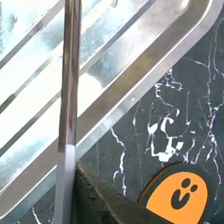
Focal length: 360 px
**Question:** What's the length of the vector from the silver tray at column 172, row 27 to the surface at column 157, row 114?
A. 3 centimetres B. 7 centimetres C. 2 centimetres D. 1 centimetre
**Answer:** B

**Question:** Is the silver tray at column 172, row 27 farther from the camera than the surface at column 174, row 158?
A. No B. Yes
**Answer:** A

**Question:** What's the z-distance of the surface at column 22, row 153 from the camera?
A. 261 centimetres B. 54 centimetres C. 119 centimetres D. 25 centimetres
**Answer:** D

**Question:** Would you say the surface at column 199, row 142 sits under 20 centimetres away from the camera?
A. No B. Yes
**Answer:** A

**Question:** is the camera less than 28 centimetres away from the surface at column 23, row 16
A. No B. Yes
**Answer:** B

**Question:** Distance from the surface at column 174, row 158 to the surface at column 221, row 121?
A. 5 centimetres B. 22 centimetres C. 10 centimetres D. 45 centimetres
**Answer:** A

**Question:** Distance of the surface at column 157, row 114 from the lens?
A. 9 centimetres B. 54 centimetres C. 30 centimetres D. 16 centimetres
**Answer:** C

**Question:** Depth reading at the surface at column 221, row 121?
A. 33 centimetres B. 116 centimetres C. 62 centimetres
**Answer:** A

